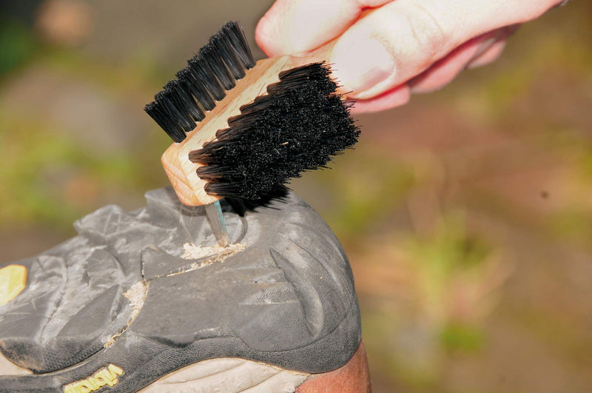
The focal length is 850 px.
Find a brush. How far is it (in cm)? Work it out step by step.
Location: (246, 123)
Edges: (164, 152), (342, 97)
Size in pixels = √((342 − 164)² + (152 − 97)²) = 186 px
True size ≈ 5.0 cm
Distance = focal length × true size / size in pixels = 850 × 5.0 / 186 = 22.8 cm
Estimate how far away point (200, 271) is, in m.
0.228
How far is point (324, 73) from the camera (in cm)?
23.2
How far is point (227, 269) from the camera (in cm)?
22.8
